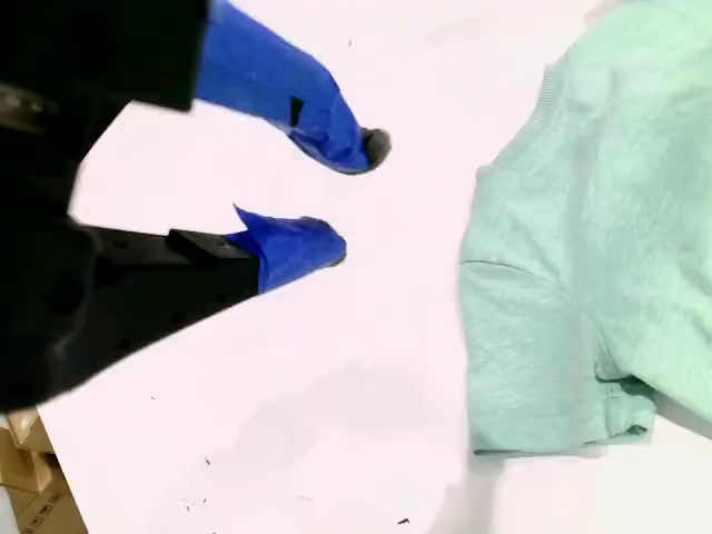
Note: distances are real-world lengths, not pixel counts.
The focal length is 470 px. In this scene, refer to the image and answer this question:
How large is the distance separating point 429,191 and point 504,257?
2.41 inches

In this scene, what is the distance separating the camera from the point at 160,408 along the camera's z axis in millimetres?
295

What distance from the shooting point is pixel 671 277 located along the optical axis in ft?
0.527

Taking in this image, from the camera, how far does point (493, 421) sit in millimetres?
175

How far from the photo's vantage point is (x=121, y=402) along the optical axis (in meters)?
0.322

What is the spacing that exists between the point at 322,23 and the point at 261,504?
35.7cm

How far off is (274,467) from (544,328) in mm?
143

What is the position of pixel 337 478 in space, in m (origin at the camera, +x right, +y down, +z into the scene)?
(-0.018, 0.102, 0.203)

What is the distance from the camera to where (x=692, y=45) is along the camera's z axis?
0.191 metres

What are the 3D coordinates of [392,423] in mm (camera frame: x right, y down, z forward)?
(5, 75, 199)

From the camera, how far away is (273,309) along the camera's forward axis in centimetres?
27.1

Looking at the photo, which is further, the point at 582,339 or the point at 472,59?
the point at 472,59

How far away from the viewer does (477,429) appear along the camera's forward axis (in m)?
0.177

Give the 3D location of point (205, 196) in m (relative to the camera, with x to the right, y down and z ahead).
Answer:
(-0.135, -0.052, 0.371)

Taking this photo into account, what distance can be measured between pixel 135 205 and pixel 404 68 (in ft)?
0.947

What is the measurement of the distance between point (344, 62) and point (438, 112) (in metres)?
0.114

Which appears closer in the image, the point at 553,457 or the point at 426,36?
the point at 553,457

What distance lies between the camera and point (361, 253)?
0.817 ft

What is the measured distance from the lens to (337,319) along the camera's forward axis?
239mm

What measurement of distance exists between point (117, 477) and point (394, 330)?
0.210 metres

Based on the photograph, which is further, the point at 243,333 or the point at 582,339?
the point at 243,333
